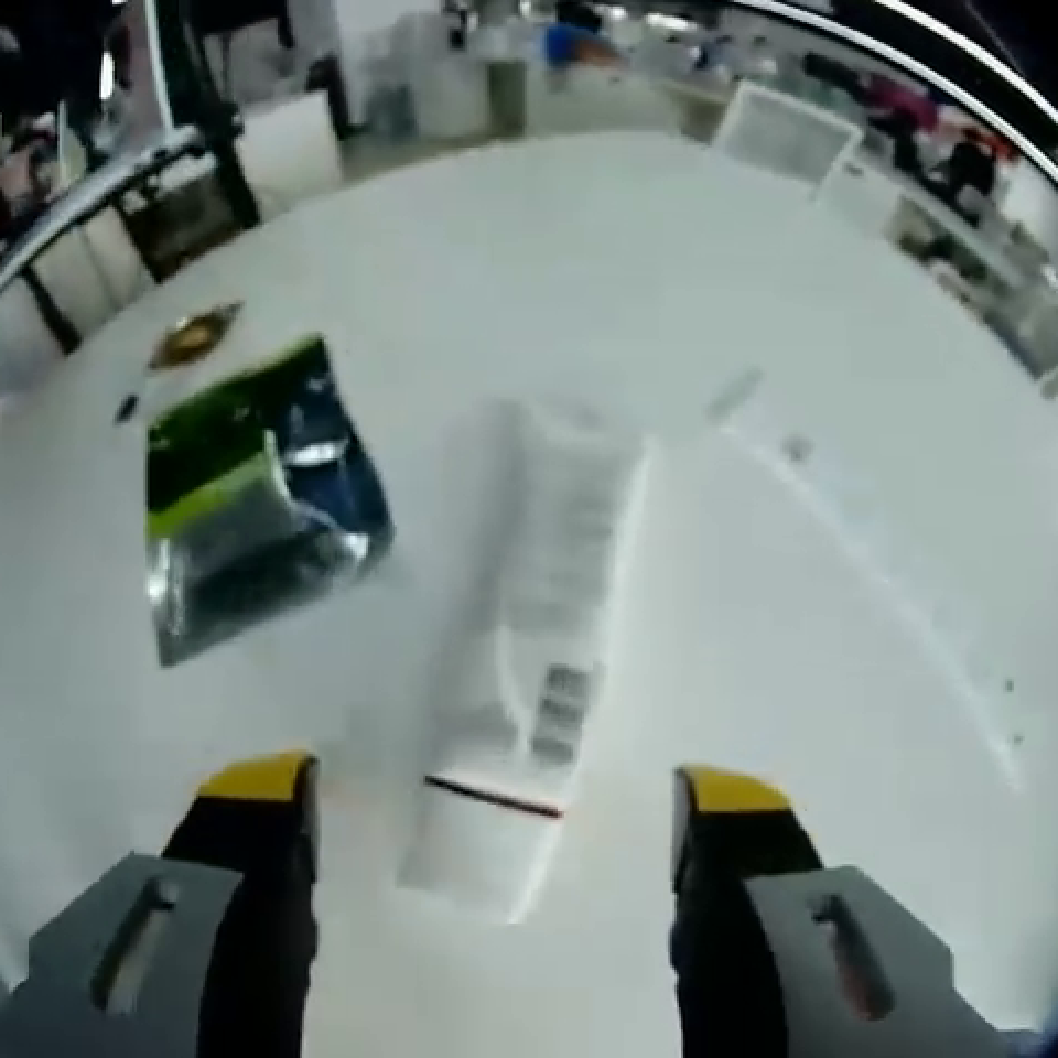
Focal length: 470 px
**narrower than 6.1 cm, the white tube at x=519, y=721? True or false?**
True

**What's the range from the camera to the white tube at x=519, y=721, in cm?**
12.1 cm

